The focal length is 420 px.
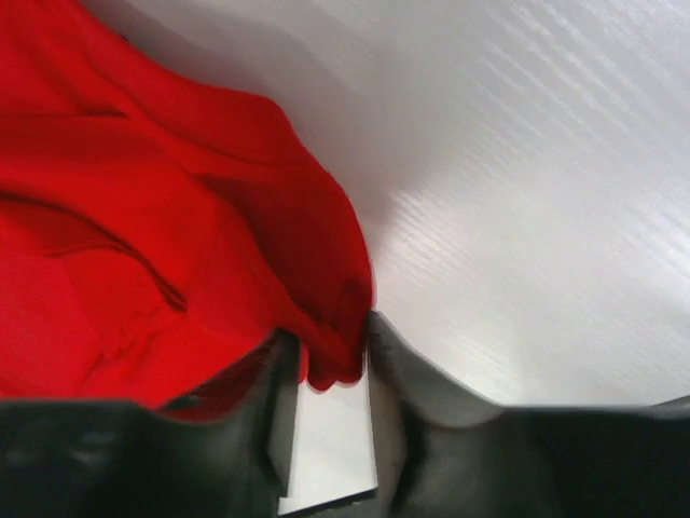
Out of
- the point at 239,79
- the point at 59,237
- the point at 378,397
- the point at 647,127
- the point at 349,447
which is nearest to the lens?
the point at 378,397

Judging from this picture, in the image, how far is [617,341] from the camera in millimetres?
179

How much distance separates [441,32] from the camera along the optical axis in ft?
0.386

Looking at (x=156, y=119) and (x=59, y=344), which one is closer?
(x=156, y=119)

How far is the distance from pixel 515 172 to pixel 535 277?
0.162ft

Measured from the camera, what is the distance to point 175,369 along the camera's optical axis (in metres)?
0.205

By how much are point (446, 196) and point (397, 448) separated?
104 mm

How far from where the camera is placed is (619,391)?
0.201m

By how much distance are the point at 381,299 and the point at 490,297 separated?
0.161 ft

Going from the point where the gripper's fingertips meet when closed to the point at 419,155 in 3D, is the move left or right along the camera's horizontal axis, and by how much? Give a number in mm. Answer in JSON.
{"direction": "right", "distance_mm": 29}

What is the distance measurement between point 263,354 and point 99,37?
0.343 ft

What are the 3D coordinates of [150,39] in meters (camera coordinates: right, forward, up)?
(-0.065, 0.140, 0.075)

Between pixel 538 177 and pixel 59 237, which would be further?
pixel 59 237

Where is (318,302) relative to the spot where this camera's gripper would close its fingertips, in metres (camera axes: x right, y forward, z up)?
(-0.006, 0.010, 0.005)

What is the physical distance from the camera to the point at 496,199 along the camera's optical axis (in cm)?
14.8

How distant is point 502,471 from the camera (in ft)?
0.116

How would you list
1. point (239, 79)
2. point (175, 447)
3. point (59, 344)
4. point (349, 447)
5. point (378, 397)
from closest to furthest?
1. point (175, 447)
2. point (378, 397)
3. point (239, 79)
4. point (59, 344)
5. point (349, 447)

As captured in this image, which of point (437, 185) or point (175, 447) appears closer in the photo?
point (175, 447)

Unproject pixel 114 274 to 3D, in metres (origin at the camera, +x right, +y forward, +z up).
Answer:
(-0.099, 0.180, -0.005)

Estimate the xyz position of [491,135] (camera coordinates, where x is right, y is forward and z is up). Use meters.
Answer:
(0.047, 0.134, 0.040)

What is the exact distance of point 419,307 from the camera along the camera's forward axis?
0.643ft

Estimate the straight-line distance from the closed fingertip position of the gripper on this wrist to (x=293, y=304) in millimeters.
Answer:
16

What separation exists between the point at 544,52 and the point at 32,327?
249 mm

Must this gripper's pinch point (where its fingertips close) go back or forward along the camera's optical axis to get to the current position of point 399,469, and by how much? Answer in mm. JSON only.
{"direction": "back", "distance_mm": 82}

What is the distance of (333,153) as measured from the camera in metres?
0.152

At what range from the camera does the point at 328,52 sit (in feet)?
0.424

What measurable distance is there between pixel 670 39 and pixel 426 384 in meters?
0.107
